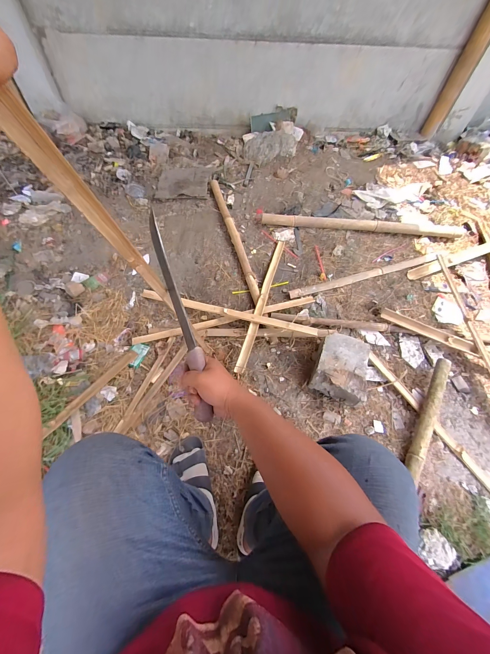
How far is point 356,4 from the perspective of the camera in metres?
1.195

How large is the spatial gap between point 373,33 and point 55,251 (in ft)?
5.995

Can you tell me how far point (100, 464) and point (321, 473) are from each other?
0.312 m

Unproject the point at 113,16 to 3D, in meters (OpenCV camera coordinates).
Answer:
(-0.613, -1.448, 1.220)

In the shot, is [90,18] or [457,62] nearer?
[90,18]

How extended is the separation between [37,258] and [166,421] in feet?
2.852

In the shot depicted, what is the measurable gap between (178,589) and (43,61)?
6.981ft

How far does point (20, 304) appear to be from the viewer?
3.110 feet

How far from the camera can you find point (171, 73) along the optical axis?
4.586 ft

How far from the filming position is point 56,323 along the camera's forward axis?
0.916 m

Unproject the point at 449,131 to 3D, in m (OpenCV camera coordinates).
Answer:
(1.212, -1.161, 1.554)

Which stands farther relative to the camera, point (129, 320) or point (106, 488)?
point (129, 320)

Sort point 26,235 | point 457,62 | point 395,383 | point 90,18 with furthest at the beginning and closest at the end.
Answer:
point 457,62, point 90,18, point 26,235, point 395,383

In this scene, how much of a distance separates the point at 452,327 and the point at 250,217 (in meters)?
0.963

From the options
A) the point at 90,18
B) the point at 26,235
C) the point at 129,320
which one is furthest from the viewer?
the point at 90,18

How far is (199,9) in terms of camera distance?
1187 millimetres

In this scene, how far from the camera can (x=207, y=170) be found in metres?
1.406

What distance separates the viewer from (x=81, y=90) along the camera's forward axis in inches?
56.94

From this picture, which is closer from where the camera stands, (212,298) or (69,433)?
(69,433)

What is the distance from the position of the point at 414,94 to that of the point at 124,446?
2163mm

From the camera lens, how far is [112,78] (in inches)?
55.84

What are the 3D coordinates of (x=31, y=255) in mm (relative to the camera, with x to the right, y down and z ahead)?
(-868, -291, 1065)

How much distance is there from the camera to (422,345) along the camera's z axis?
0.947m
